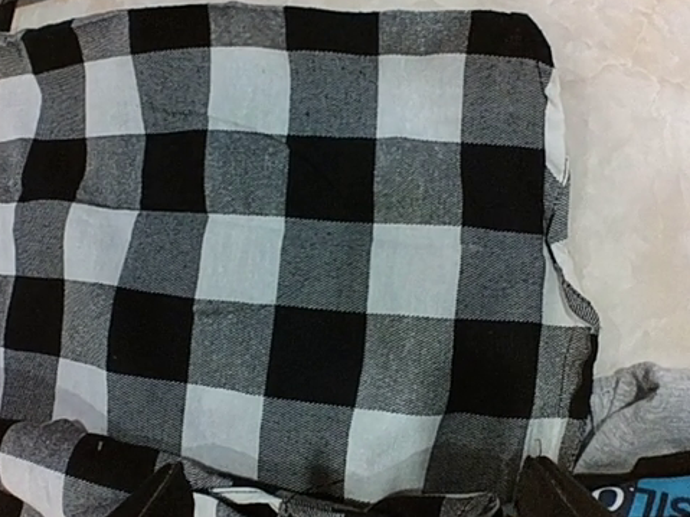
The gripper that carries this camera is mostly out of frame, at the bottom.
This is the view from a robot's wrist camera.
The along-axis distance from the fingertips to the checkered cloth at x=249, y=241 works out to 13 cm.
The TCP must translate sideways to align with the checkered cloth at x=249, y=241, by 4 cm to the left.
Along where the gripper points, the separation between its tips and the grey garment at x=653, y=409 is 5 cm.
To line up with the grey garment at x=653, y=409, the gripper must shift right.
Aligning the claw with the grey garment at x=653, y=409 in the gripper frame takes 11 cm to the right and 3 cm down.
